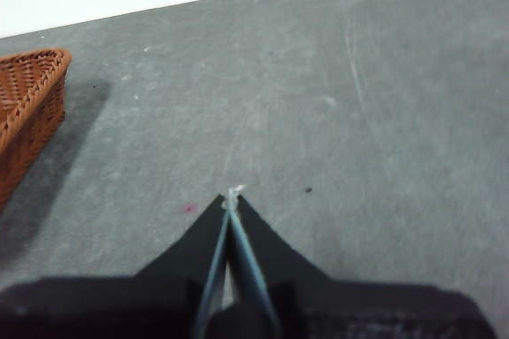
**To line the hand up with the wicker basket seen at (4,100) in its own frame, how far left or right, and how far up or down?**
Left 25.9 cm, down 6.4 cm

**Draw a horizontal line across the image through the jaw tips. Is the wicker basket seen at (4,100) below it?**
No

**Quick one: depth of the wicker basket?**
45.1 cm

